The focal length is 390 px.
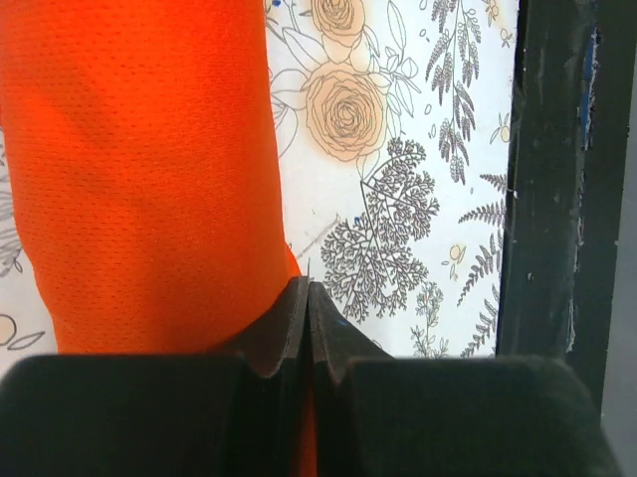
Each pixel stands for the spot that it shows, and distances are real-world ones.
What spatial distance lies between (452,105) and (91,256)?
0.17 metres

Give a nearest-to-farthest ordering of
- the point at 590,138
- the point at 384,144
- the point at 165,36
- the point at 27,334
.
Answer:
1. the point at 165,36
2. the point at 27,334
3. the point at 384,144
4. the point at 590,138

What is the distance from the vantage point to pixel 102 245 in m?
0.10

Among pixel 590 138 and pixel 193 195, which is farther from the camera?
pixel 590 138

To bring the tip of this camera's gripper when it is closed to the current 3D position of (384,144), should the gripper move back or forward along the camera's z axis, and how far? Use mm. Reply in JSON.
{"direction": "forward", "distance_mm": 23}

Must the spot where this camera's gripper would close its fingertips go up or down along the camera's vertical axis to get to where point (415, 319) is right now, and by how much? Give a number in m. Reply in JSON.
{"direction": "down", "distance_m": 0.019}

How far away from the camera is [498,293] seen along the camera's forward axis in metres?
0.22

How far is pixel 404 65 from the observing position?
0.17m

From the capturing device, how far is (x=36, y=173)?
9.3cm

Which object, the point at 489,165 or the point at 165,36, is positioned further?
the point at 489,165

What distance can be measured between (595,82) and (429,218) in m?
0.17

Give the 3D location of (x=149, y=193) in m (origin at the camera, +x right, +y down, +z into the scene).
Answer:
(-0.040, -0.012, 0.096)

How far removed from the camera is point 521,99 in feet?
0.71

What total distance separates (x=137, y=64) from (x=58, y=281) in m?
0.06

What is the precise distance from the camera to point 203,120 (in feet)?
0.32

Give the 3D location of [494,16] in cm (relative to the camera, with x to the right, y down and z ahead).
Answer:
(9.6, -11.8, 20.1)

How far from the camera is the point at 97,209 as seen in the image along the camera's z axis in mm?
95

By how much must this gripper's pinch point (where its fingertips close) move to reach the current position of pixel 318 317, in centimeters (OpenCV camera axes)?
(0.4, 0.2, -4.6)

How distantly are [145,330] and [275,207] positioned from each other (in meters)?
0.05

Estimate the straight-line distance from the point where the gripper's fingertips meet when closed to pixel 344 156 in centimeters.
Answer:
5.7

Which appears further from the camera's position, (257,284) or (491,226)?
(491,226)

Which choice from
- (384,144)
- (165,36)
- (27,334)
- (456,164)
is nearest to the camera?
(165,36)

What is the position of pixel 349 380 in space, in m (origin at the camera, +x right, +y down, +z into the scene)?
(0.003, 0.012, 0.035)

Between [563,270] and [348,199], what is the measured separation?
0.17 m

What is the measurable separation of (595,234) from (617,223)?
30 mm

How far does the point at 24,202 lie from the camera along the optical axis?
96 mm

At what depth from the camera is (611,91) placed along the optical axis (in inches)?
10.28
